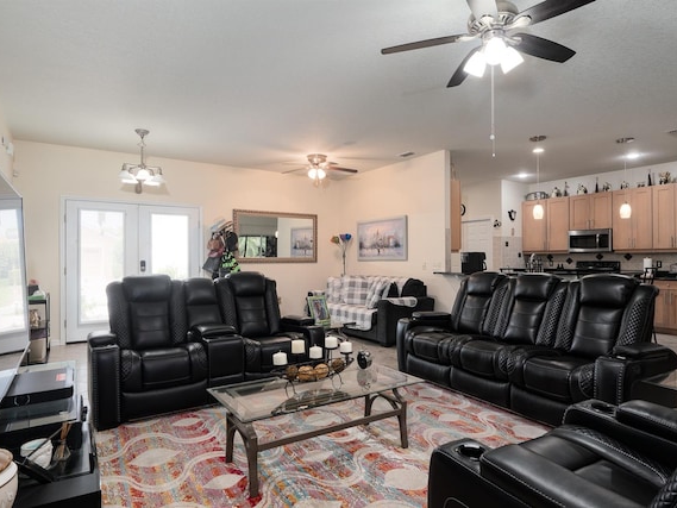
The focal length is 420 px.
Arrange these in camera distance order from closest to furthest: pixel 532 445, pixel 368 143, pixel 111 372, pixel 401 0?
pixel 532 445 < pixel 401 0 < pixel 111 372 < pixel 368 143

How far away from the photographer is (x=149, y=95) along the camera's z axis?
4.01 meters

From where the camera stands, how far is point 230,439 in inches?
98.1

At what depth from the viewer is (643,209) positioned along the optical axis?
6.84 meters

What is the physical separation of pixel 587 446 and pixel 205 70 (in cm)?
359

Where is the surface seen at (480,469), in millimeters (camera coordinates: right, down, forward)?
(490, 744, 1448)

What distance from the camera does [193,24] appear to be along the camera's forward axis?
282cm

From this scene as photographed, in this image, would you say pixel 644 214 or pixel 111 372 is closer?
pixel 111 372

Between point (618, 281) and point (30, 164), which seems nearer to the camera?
point (618, 281)

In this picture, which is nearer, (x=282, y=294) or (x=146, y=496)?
(x=146, y=496)

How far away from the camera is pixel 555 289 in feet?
11.9

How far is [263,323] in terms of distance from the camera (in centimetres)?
418

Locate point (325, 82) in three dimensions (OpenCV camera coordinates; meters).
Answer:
(-0.11, -1.51, 3.71)

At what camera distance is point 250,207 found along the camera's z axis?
23.6ft

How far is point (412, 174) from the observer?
6.56m

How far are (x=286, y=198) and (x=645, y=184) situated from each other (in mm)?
6171

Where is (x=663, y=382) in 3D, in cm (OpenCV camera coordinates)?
(199, 79, 255)

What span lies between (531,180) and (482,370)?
6375mm

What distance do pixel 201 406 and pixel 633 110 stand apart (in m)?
5.06

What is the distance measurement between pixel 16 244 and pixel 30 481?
4.03 ft

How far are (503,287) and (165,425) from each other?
313cm

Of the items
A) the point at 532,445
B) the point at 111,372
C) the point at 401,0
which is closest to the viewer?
the point at 532,445

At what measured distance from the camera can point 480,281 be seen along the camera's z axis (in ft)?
13.8
